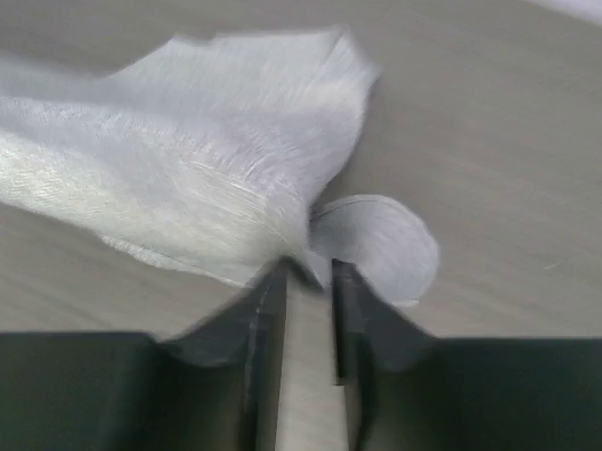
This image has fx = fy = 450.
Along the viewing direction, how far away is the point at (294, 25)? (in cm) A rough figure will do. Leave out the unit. 45
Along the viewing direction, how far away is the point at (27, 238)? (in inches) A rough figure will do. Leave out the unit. 16
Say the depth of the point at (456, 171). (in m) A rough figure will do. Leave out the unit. 0.41
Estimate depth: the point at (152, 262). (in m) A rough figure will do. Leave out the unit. 0.40
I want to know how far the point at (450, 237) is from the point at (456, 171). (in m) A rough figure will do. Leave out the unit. 0.06
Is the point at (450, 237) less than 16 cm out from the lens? No.
